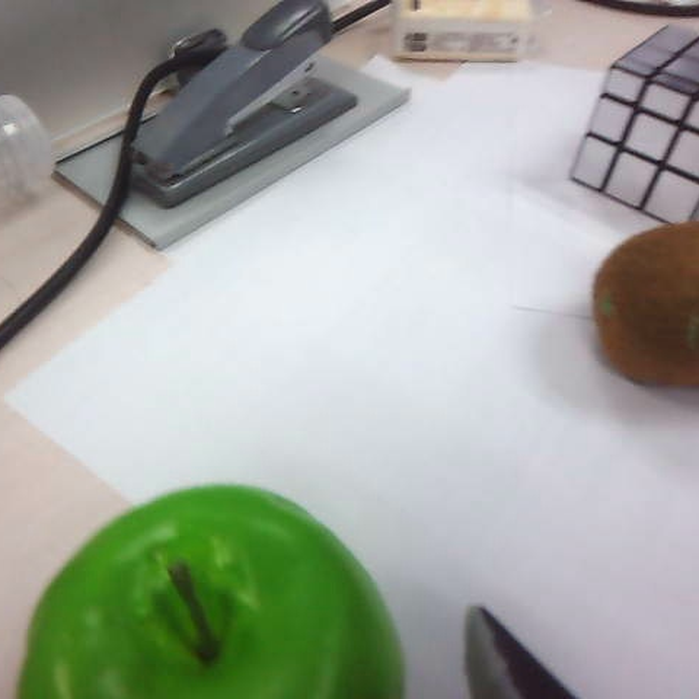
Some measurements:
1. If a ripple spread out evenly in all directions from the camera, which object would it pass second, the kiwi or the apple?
the kiwi
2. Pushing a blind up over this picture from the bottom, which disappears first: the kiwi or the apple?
the apple
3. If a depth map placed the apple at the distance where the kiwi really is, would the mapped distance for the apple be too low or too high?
too high
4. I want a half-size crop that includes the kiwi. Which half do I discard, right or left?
left
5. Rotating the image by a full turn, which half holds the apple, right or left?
left
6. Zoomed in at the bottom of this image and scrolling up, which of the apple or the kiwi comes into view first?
the apple
